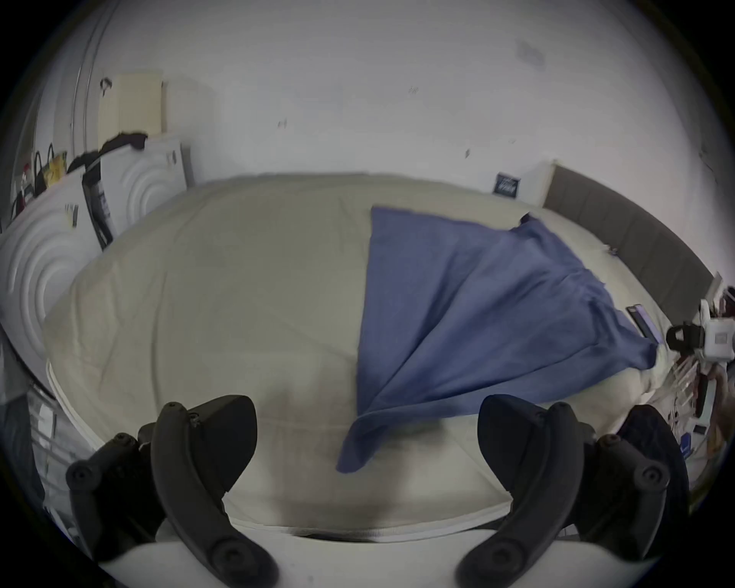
distance from camera to point (270,318):
23.4 cm
deeper object, point (245,401) vs point (412,251):
point (412,251)
deeper of point (516,165) and point (464,439):
point (516,165)
point (232,358) depth estimate:
18.9 cm
depth to point (306,430):
15.0 cm
3D distance between point (464,439) and point (270,318):
23.5 cm
distance from point (412,251) to point (245,401):
32.5 cm
